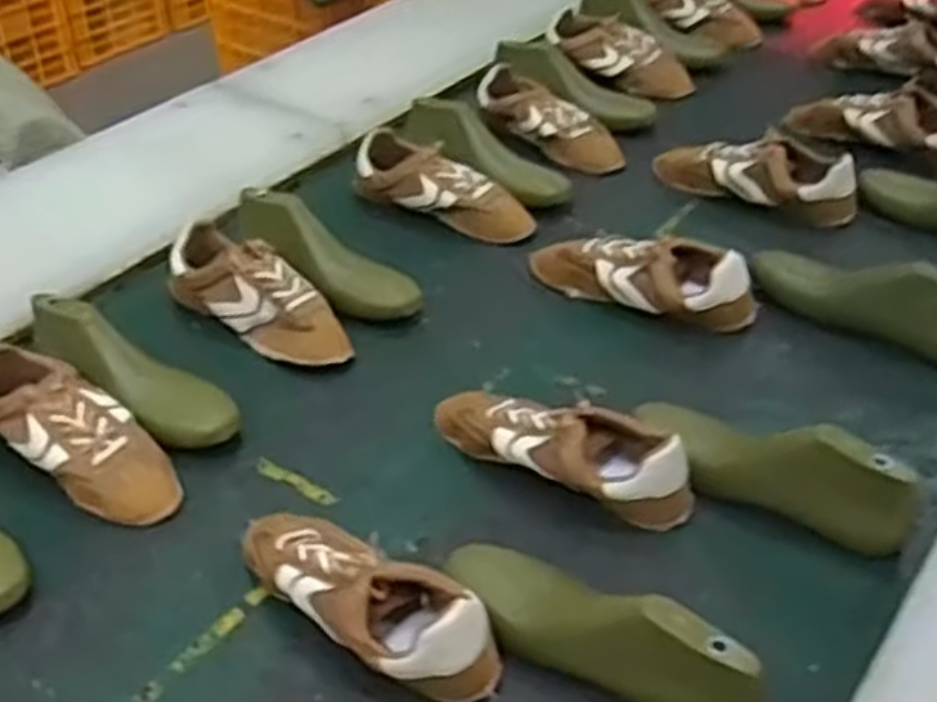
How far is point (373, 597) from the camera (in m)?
0.753
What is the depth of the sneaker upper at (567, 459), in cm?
91.1
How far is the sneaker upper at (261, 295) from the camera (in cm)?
107.9
